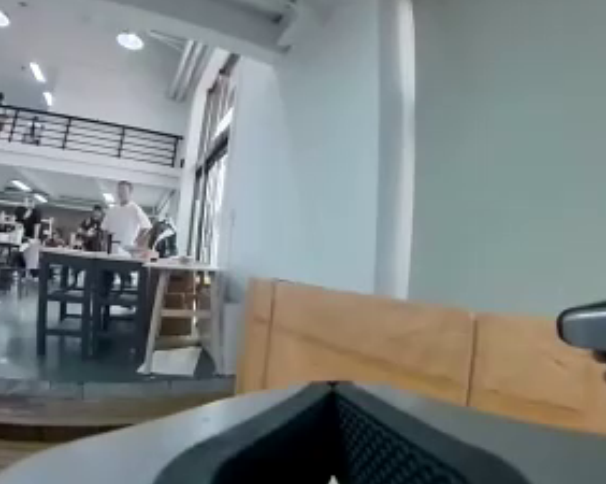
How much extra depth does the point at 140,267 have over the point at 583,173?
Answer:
1.612 m
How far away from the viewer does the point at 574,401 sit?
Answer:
0.577 m
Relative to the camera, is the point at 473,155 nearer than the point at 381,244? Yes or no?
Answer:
Yes
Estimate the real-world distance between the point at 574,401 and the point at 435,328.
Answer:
0.440 m
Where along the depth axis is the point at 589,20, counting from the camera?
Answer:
0.673 m
